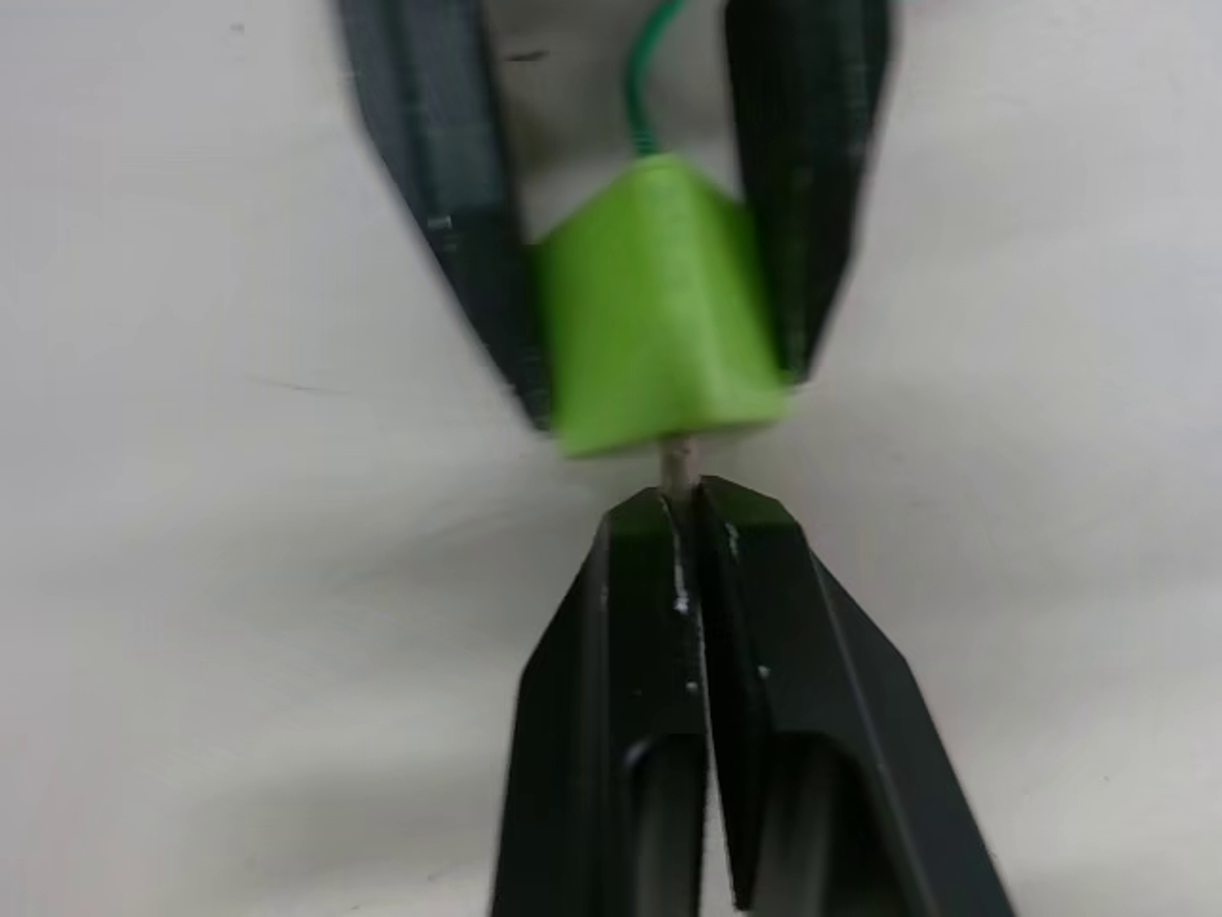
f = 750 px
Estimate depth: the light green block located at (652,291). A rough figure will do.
8 centimeters

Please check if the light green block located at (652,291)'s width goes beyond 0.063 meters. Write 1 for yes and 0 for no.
0

